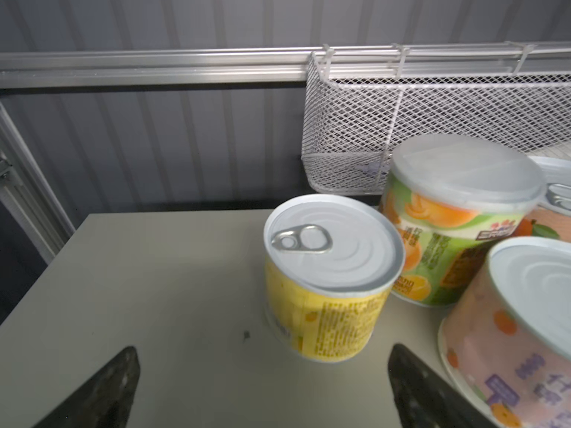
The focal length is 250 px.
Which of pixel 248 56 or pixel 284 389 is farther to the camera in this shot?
pixel 248 56

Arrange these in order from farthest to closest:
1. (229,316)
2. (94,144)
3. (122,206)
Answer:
1. (122,206)
2. (94,144)
3. (229,316)

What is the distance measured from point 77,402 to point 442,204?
0.540 feet

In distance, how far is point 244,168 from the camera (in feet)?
1.304

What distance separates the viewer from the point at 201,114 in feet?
1.123

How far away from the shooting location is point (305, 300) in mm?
123

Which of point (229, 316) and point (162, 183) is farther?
point (162, 183)

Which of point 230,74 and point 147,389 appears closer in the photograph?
point 147,389

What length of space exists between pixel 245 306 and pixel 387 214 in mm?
112

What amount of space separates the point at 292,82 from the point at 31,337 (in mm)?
346

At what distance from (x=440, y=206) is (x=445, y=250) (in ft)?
0.094

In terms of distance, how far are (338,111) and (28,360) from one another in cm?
28.7

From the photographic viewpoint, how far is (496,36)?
331mm

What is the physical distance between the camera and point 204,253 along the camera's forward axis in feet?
0.691

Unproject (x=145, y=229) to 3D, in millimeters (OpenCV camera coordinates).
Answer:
(-135, 14, 230)

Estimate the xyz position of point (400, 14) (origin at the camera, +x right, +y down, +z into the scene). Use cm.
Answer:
(13.1, -21.6, 30.5)

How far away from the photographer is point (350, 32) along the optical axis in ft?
1.014

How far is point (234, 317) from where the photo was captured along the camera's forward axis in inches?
6.63

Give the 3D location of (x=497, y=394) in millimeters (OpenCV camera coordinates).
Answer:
(98, 79, 126)

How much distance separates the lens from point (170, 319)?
0.164 m

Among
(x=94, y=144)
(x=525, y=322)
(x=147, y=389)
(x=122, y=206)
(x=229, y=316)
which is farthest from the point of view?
(x=122, y=206)

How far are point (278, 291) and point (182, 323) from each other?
0.257 feet

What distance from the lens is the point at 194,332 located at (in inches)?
6.26
